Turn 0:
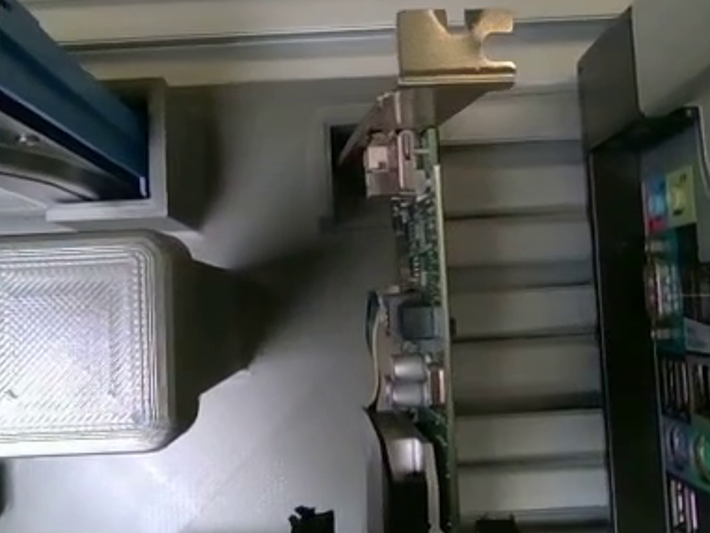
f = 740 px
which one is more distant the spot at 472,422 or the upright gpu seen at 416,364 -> Of the spot at 472,422 and the upright gpu seen at 416,364, the more remote from the camera is the spot at 472,422.
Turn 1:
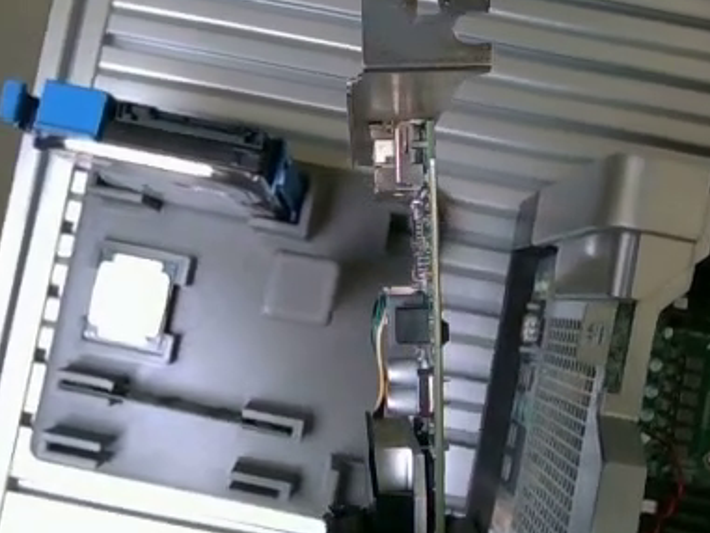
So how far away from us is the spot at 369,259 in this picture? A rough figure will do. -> From the lens, the spot at 369,259 is about 0.44 metres away.
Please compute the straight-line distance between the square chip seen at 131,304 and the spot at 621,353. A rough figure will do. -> The estimated distance from the spot at 621,353 to the square chip seen at 131,304 is 0.27 metres.
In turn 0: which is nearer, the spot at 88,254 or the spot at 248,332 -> Comparing how far the spot at 88,254 and the spot at 248,332 are from the camera, the nearer is the spot at 88,254.
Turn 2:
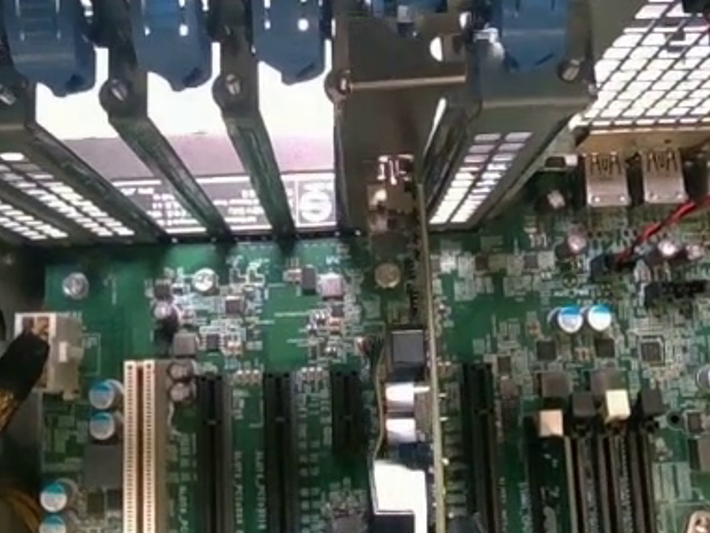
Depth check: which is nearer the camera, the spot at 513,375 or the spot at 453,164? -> Of the spot at 513,375 and the spot at 453,164, nearest the camera position is the spot at 453,164.
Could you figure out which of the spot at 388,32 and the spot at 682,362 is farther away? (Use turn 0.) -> Between the spot at 388,32 and the spot at 682,362, the greater distance from the camera belongs to the spot at 388,32.
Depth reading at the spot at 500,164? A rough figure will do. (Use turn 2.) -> The distance between the lens and the spot at 500,164 is 0.17 metres.
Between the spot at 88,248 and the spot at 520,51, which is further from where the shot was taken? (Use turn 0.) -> Of the spot at 520,51 and the spot at 88,248, the more remote from the camera is the spot at 520,51.
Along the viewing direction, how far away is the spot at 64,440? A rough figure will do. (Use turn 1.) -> Along the camera's viewing axis, the spot at 64,440 is 0.41 metres out.
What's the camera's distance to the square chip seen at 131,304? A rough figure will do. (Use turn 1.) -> The distance from the camera to the square chip seen at 131,304 is 0.43 metres.
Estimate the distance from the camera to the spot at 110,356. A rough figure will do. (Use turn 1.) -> The camera sees the spot at 110,356 at a depth of 0.43 metres.
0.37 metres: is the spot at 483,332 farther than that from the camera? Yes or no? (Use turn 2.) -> no
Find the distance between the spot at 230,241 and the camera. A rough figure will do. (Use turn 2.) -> The spot at 230,241 appears at a camera distance of 0.24 metres.
